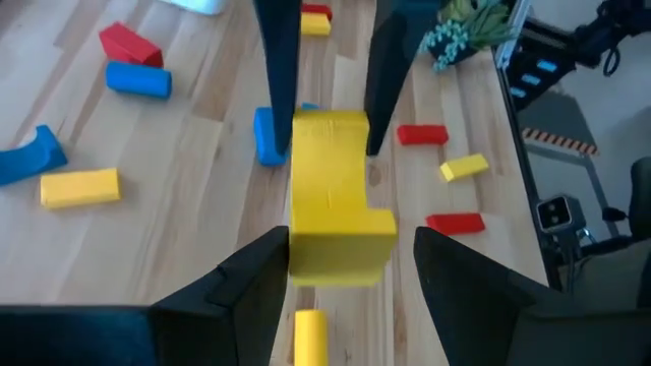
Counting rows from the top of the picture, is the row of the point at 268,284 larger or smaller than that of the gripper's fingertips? larger
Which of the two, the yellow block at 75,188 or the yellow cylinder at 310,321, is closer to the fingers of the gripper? yellow cylinder
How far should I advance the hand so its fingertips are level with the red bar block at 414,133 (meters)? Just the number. 0.369
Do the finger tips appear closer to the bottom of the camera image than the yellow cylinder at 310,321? no
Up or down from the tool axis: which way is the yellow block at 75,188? down
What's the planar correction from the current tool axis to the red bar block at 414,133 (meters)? 0.112 right, 0.034 down
